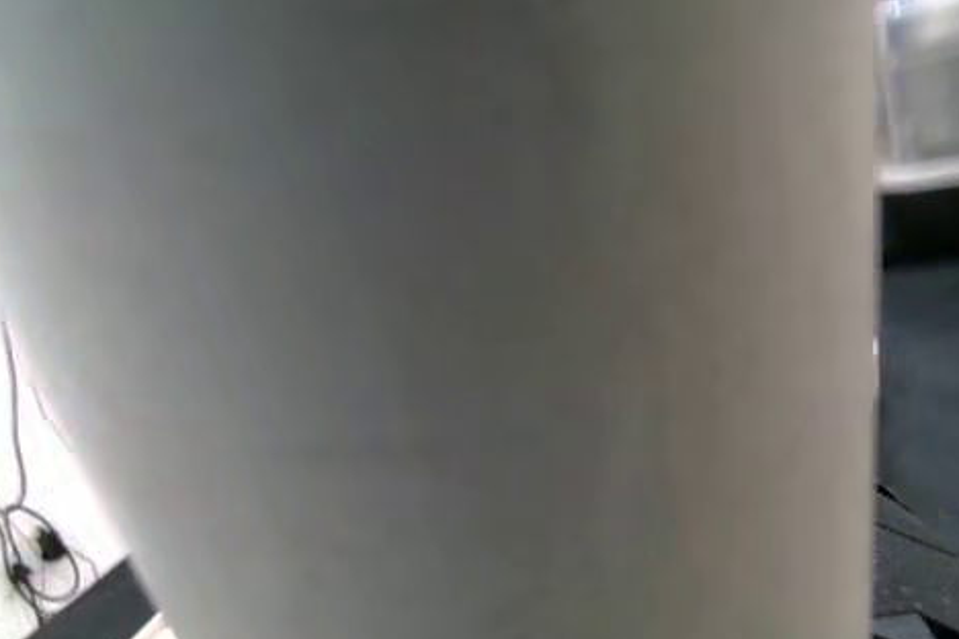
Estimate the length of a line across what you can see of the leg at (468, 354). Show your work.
True span ≈ 5.9 cm
Edges: (27, 354), (873, 354)
Apparent span = 873 - 27 = 846 px
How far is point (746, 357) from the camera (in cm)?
5.2
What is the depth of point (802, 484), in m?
0.057
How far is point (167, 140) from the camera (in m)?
0.043
